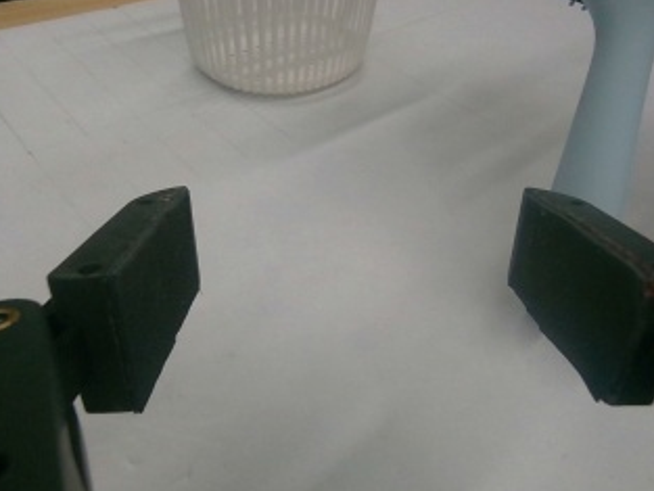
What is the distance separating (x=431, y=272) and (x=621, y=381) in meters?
0.14

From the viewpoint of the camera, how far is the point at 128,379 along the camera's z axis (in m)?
0.08

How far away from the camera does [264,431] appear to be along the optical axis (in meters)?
0.16

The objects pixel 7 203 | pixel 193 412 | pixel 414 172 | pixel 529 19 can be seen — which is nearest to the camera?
pixel 193 412

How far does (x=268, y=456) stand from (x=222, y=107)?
212mm

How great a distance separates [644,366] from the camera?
0.244 ft

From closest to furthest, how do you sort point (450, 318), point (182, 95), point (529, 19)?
point (450, 318)
point (182, 95)
point (529, 19)

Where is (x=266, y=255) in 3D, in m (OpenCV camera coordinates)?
(-0.028, 0.005, 0.211)

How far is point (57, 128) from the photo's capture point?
0.26 m

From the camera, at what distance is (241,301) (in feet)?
0.63

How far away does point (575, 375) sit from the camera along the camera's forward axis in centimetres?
18.3

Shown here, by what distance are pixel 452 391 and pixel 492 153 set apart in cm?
16.6

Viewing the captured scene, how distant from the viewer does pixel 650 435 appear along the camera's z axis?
0.17 meters

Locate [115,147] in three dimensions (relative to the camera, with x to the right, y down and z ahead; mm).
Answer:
(-117, -54, 252)

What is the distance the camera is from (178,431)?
0.510ft

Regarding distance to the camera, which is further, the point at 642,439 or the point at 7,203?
the point at 7,203

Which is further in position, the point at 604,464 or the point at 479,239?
the point at 479,239

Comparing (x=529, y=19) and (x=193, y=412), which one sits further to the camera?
(x=529, y=19)

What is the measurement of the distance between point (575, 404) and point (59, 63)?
35.7 centimetres

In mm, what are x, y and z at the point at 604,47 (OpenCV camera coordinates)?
(101, -72, 163)

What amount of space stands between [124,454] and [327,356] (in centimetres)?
7.7

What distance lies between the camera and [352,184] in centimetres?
25.0

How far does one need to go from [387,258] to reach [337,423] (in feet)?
0.27
